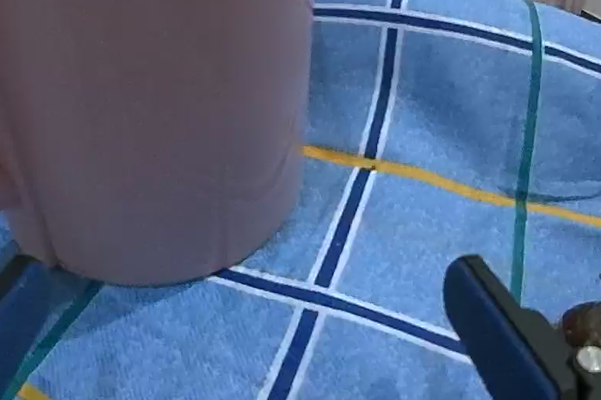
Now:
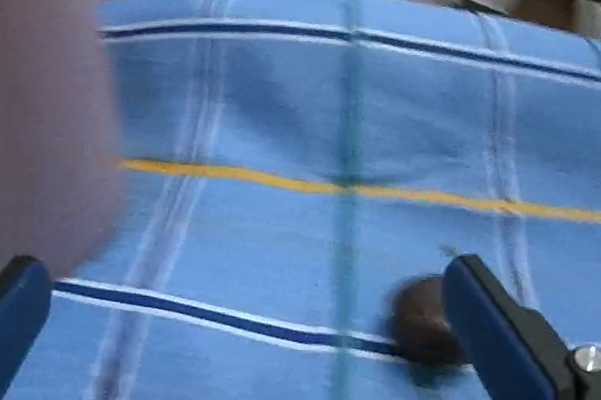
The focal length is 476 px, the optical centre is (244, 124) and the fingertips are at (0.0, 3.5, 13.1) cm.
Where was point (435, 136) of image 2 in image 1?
[600, 160]
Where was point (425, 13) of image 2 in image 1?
[598, 32]
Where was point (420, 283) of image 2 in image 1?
[583, 310]
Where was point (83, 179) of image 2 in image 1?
[272, 159]
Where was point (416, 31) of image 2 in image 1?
[588, 49]
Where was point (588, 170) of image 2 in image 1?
out of view
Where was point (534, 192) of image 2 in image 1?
out of view
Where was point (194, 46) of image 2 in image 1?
[381, 36]
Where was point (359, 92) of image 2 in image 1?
[534, 106]
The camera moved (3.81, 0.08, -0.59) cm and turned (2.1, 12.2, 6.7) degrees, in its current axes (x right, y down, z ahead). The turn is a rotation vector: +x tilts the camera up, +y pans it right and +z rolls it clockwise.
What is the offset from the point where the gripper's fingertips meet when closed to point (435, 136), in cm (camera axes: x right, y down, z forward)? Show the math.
Match in image 1: (600, 160)
Lens distortion: too large to triangulate
Depth by eye ≈ 22.3 cm
Right of the camera ≈ 9.5 cm
Down from the camera ≈ 0.6 cm
Offset = (right, down, depth) - fingertips = (9.5, 0.6, 22.3) - (0.0, 3.5, 13.1) = (9.5, -2.9, 9.2) cm
Between the fingers? no
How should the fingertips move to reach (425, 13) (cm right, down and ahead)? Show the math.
Match in image 1: (598, 32)
Lens distortion: too large to triangulate
Depth by eye ≈ 25.2 cm
Right of the camera ≈ 10.3 cm
Down from the camera ≈ -6.3 cm
Offset = (right, down, depth) - fingertips = (10.3, -6.3, 25.2) - (0.0, 3.5, 13.1) = (10.3, -9.8, 12.1) cm
Between the fingers? no
